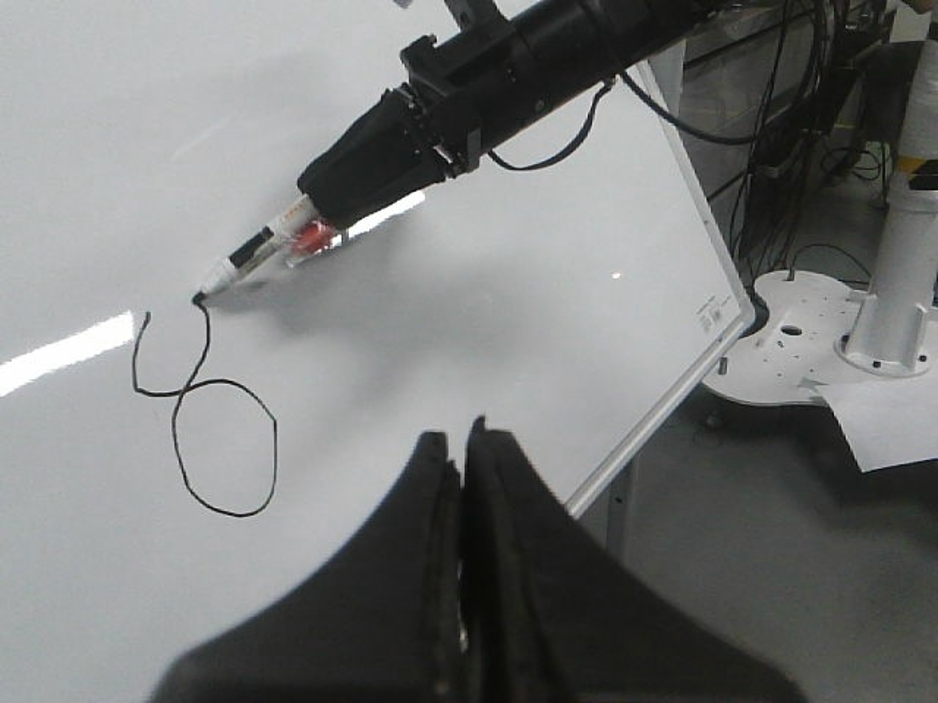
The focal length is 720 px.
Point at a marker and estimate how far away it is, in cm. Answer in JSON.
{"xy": [279, 233], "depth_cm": 39.2}
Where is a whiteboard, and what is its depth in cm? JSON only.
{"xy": [559, 300], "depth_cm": 59.0}
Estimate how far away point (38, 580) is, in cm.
33.9
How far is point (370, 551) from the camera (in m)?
0.083
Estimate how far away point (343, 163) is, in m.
0.383
